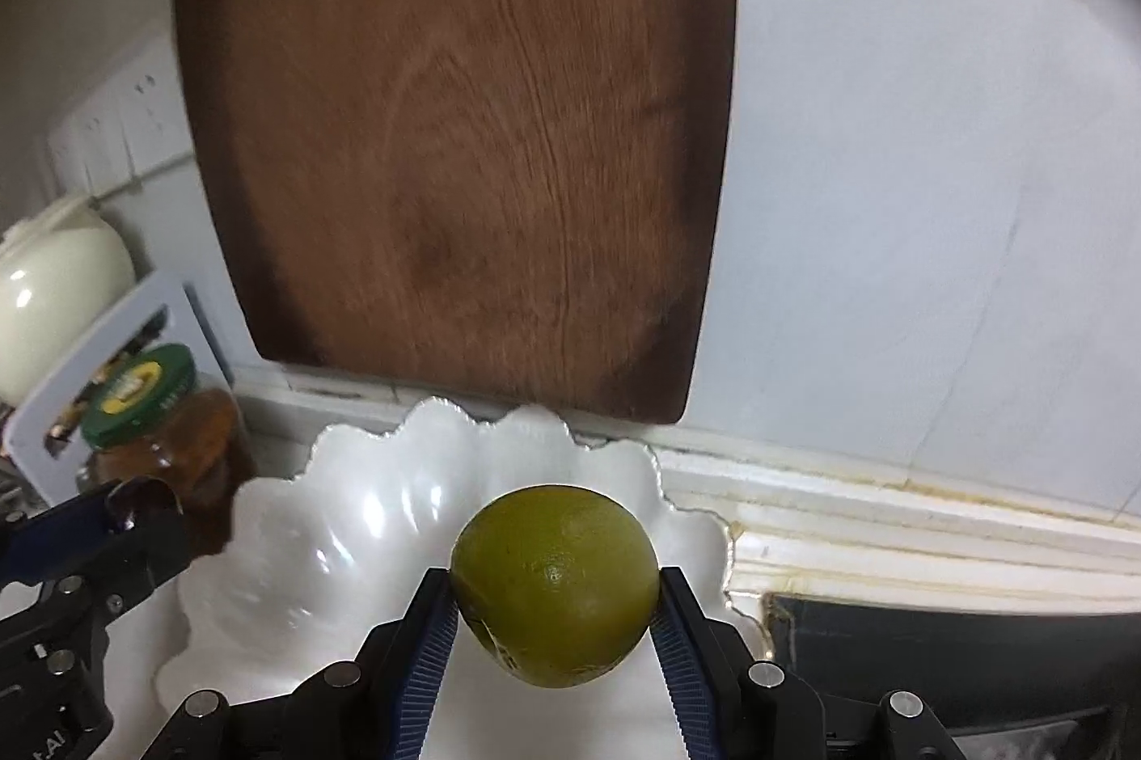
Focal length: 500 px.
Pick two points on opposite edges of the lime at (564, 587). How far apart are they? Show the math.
Actual size ≈ 4.5 cm
Opposite edges: (485, 508), (629, 652)
Size in the image = √((629 - 485)² + (652 - 508)²) = 204 px
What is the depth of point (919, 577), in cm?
26.0
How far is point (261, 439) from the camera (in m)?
0.374
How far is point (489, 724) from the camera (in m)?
0.217
